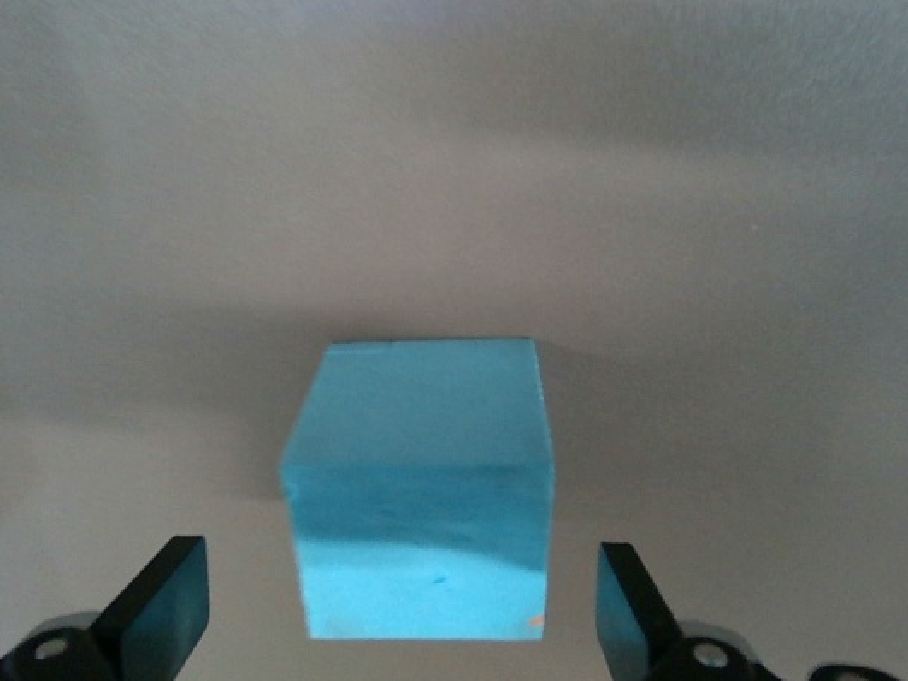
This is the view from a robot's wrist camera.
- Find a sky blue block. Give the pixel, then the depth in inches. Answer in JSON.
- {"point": [419, 491], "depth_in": 6.0}
